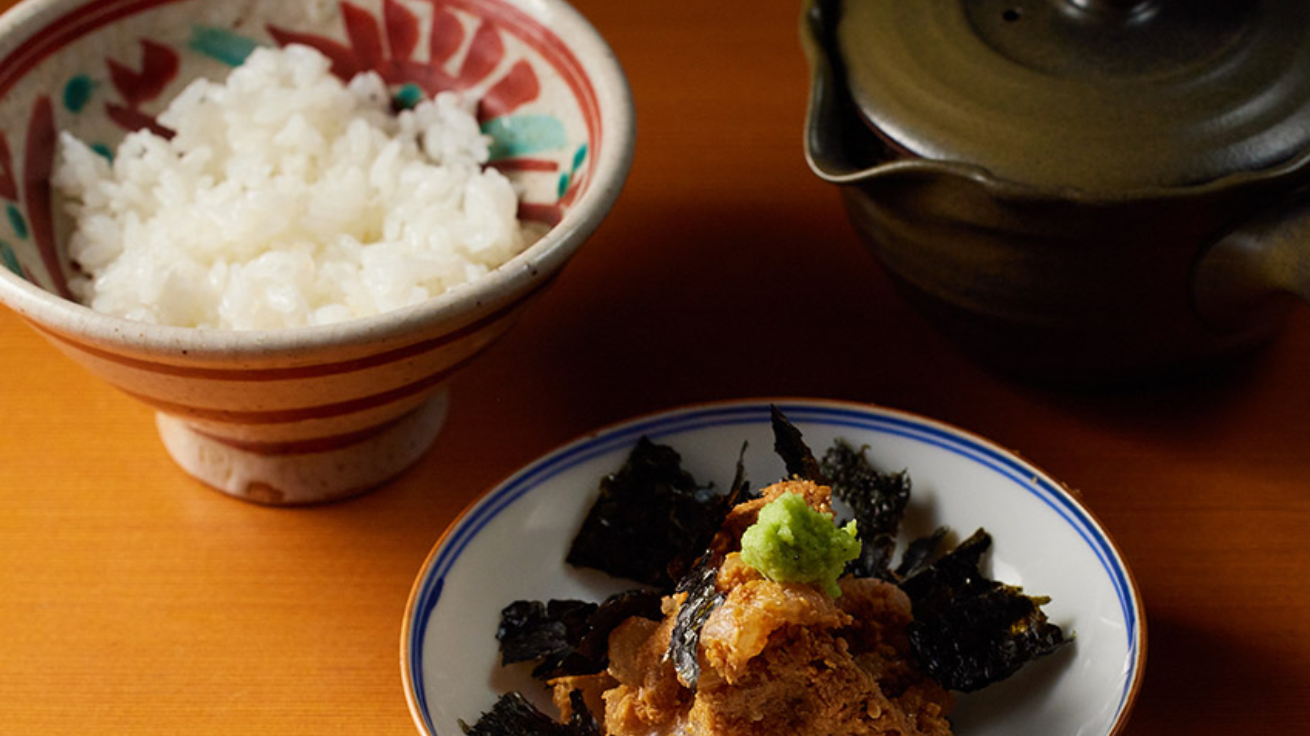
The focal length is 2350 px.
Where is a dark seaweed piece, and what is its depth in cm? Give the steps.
Location: (974, 621)
Edge pixels: (912, 576), (1034, 659)
Size in pixels = √((1034 - 912)² + (659 - 576)²) = 148 px
Real size ≈ 2.5 cm
Distance from the camera = focal length × real size / size in pixels = 2350 × 2.5 / 148 = 39.7 cm
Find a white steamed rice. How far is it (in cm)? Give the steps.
Location: (286, 204)
Edge pixels: (77, 218), (513, 185)
Size in pixels = √((513 - 77)² + (218 - 185)²) = 437 px
Real size ≈ 9.0 cm
Distance from the camera = focal length × real size / size in pixels = 2350 × 9.0 / 437 = 48.4 cm
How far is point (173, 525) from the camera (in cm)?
47.0
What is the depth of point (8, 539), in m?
0.467
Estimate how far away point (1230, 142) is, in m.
0.437
